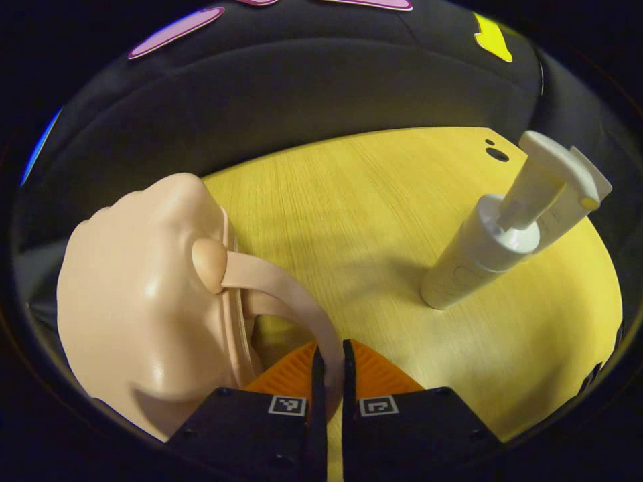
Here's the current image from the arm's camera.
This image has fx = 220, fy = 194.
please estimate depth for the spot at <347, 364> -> The camera is 4.0 in from the spot at <347, 364>.
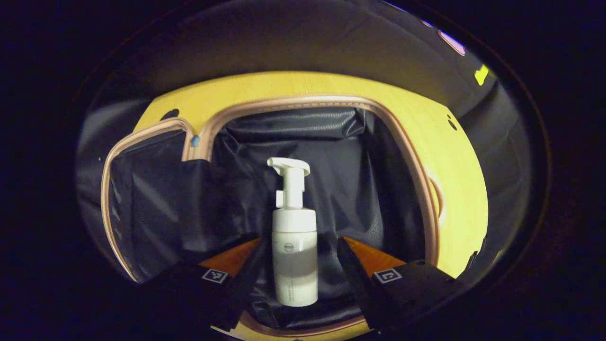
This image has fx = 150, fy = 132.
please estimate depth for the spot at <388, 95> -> The camera is 12.2 in from the spot at <388, 95>.
